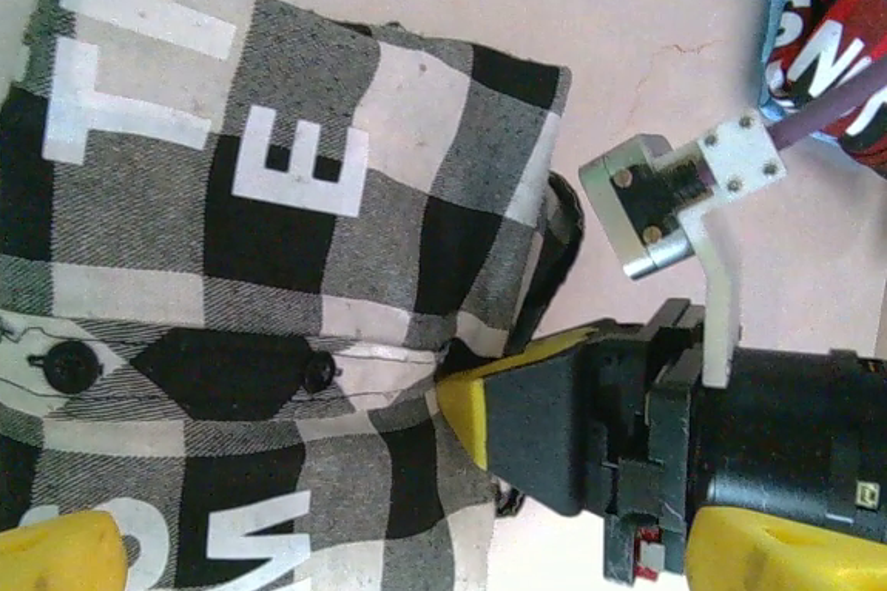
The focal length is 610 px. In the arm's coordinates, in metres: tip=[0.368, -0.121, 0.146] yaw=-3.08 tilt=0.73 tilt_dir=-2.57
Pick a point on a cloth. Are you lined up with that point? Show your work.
Cloth: pixel (278, 215)
Spot straight below the gripper: (206, 421)
Offset right in the picture ≈ 0.022 m
Offset up in the picture ≈ 0.054 m
Picture right, in the arm's axes = (cos(yaw), sin(yaw)) = (cos(-3.08), sin(-3.08)) = (-0.998, -0.062)
Picture up, in the arm's axes = (-sin(yaw), cos(yaw)) = (0.062, -0.998)
Move = offset right * picture right + offset up * picture up = 0.022 * (-0.998, -0.062) + 0.054 * (0.062, -0.998) = (-0.019, -0.055) m
New position = tip + move = (0.368, -0.121) + (-0.019, -0.055) = (0.349, -0.176) m
Length of the move = sqrt((-0.019)^2 + (-0.055)^2) = 0.058 m
Lined up (within 0.02 m)? 0.058 >= 0.02, so no
